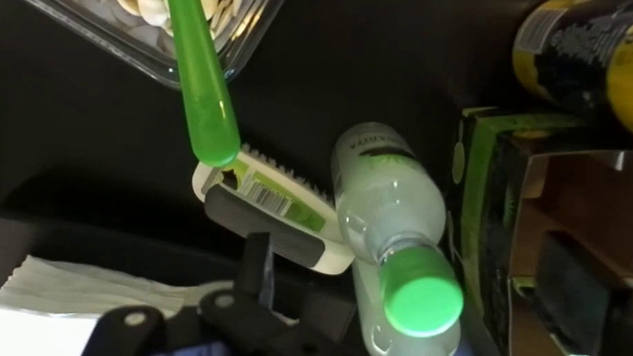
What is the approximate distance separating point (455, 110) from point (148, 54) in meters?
0.18

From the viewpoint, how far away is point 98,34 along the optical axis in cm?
22.6

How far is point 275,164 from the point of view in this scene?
12.32 inches

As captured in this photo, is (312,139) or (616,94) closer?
(616,94)

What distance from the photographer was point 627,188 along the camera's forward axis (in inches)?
8.81

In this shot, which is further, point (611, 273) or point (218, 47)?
point (218, 47)

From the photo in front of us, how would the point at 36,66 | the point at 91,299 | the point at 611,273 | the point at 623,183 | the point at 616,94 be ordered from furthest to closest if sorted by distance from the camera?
the point at 36,66, the point at 91,299, the point at 623,183, the point at 616,94, the point at 611,273

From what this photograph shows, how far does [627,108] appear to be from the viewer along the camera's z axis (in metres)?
0.19

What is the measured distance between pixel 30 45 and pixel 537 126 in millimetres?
278

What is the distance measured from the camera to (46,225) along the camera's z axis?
11.35 inches

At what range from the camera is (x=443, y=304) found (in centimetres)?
16.1

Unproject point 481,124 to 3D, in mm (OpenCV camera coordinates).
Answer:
(85, -28, 265)

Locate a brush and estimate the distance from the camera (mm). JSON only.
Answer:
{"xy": [275, 209], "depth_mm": 288}

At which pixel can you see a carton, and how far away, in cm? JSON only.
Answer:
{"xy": [596, 202], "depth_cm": 24.8}

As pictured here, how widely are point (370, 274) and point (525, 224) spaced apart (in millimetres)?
87

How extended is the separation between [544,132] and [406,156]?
62mm

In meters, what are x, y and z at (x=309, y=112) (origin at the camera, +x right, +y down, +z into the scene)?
(-0.004, -0.040, 0.309)

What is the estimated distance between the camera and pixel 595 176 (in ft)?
0.82

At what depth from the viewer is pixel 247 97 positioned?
0.30 metres
